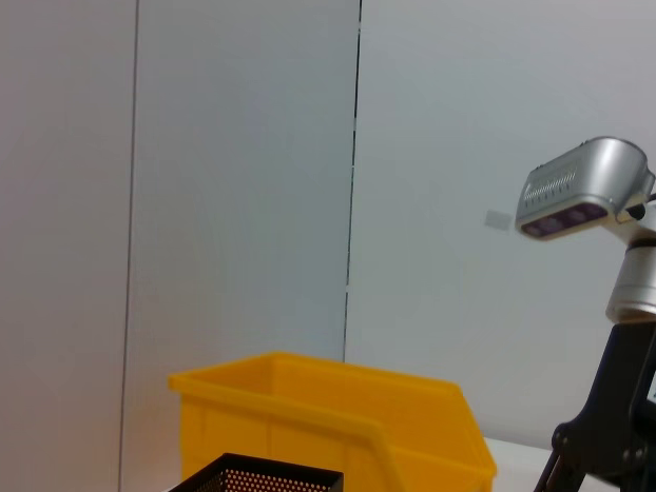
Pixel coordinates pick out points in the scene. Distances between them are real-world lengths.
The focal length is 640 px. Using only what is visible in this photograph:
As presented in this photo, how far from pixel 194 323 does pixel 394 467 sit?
0.26 meters

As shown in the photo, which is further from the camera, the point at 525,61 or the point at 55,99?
the point at 525,61

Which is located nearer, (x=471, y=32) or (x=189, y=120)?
(x=189, y=120)

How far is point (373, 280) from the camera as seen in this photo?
0.85 m

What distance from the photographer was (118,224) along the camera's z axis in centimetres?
50.8

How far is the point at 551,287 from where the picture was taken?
2.507 ft

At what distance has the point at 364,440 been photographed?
1.336 feet

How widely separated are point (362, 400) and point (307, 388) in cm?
5.5

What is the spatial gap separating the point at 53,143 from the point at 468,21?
0.54 meters

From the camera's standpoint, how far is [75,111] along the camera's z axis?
1.532 feet

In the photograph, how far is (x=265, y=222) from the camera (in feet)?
2.26

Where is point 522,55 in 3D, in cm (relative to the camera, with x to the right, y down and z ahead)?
(23.1, -22.7, 77.4)

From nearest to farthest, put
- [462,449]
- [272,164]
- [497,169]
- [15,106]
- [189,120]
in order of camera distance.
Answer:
1. [15,106]
2. [462,449]
3. [189,120]
4. [272,164]
5. [497,169]

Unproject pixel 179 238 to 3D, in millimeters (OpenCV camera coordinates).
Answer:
(-132, -7, 571)

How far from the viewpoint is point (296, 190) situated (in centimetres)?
74.6

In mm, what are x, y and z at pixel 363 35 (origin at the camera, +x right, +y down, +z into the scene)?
(47, -279, 855)

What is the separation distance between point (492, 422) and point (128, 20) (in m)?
0.60

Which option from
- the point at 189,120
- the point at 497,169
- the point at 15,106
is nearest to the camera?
the point at 15,106

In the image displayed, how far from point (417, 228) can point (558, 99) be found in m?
0.23

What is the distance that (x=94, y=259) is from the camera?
48.9 cm

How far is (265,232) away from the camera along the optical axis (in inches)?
27.18

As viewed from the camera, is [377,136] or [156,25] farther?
[377,136]

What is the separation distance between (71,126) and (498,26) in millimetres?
535
